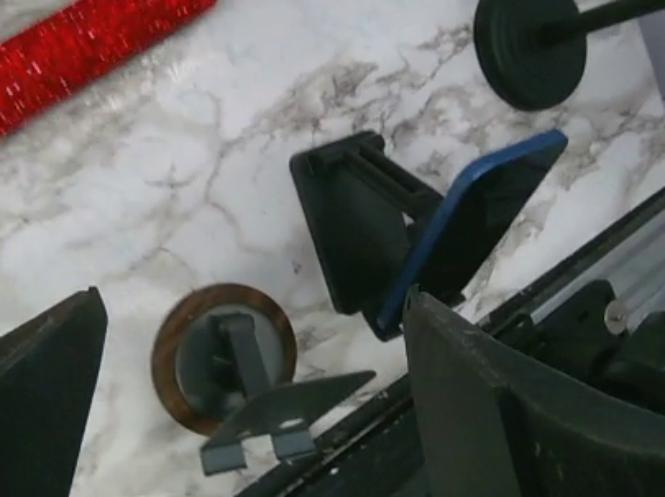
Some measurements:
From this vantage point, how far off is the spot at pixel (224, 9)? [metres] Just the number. 0.393
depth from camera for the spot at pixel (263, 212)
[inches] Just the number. 16.1
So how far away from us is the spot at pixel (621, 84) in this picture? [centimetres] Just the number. 58.9
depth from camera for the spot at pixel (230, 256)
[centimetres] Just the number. 39.8
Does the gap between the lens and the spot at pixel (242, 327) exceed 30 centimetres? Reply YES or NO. YES
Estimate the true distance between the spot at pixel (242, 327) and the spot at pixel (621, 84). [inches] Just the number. 16.7
